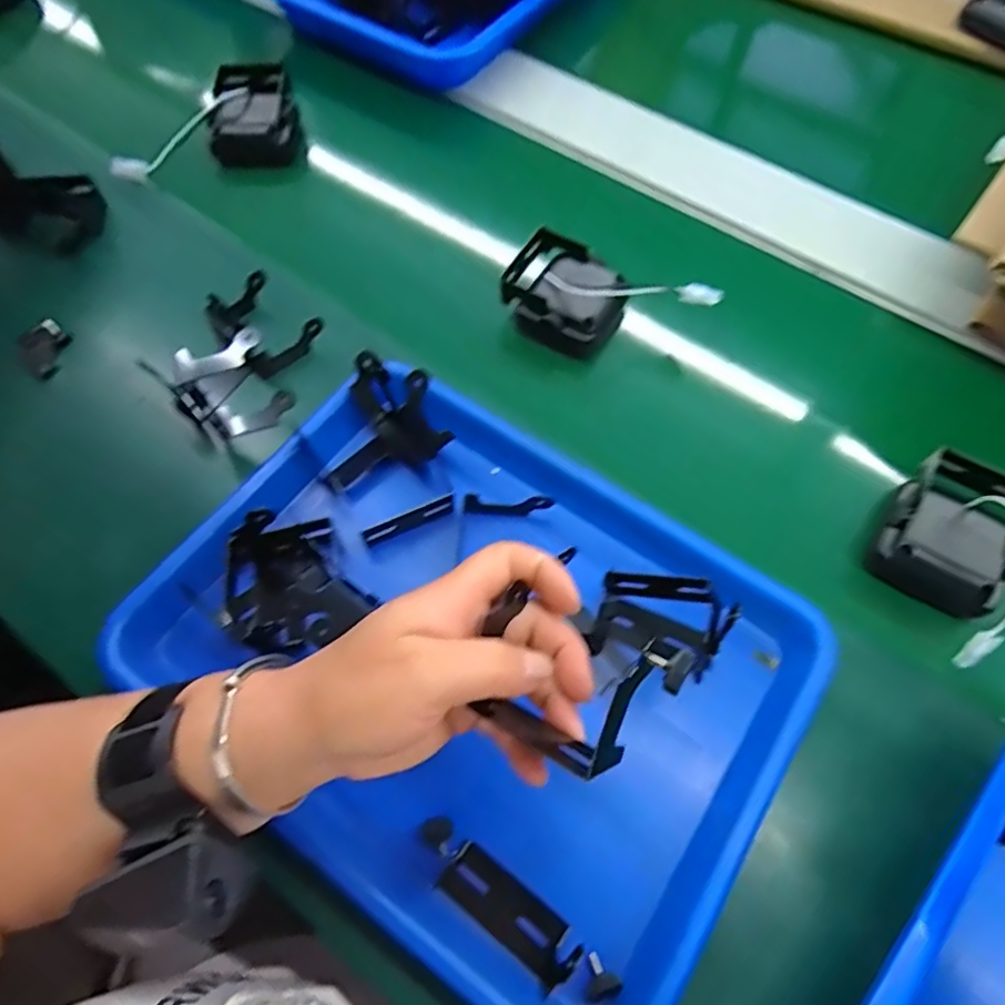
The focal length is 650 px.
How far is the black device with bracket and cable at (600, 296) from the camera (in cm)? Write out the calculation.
Opposite edges: (526, 242), (713, 306)
Physical size ≈ 14.5 cm
Apparent size = √((713 − 526)² + (306 − 242)²) = 198 px
Depth = focal length × physical size ÷ apparent size = 650 × 14.5 ÷ 198 = 47.6 cm
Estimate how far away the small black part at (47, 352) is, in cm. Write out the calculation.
Opposite edges: (65, 330), (29, 372)
Physical size ≈ 3.9 cm
Apparent size = √((65 − 29)² + (372 − 330)²) = 55 px
Depth = focal length × physical size ÷ apparent size = 650 × 3.9 ÷ 55 = 46.1 cm
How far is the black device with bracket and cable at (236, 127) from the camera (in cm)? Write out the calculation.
Opposite edges: (110, 160), (306, 140)
Physical size ≈ 16.9 cm
Apparent size = √((306 − 110)² + (160 − 140)²) = 197 px
Depth = focal length × physical size ÷ apparent size = 650 × 16.9 ÷ 197 = 55.8 cm
